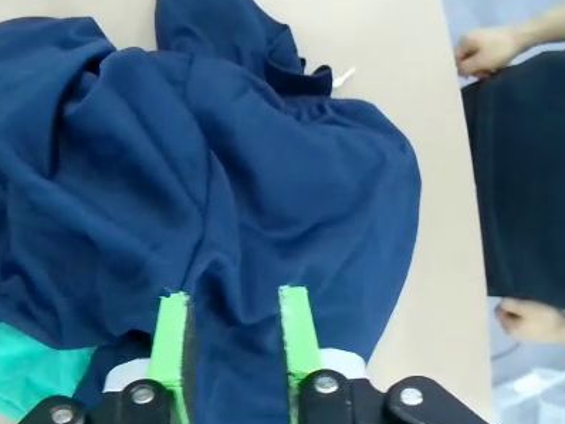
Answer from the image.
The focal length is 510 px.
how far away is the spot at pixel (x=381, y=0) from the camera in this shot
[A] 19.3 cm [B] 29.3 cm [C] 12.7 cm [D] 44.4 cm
D
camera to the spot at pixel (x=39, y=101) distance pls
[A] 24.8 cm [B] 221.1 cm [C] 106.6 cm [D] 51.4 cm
A
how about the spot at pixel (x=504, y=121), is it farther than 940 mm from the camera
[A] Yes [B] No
B
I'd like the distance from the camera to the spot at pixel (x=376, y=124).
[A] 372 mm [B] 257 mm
A
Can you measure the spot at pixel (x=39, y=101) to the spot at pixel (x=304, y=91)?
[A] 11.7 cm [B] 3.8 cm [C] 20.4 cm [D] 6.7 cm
C
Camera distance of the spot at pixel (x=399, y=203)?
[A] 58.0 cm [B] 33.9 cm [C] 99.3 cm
B
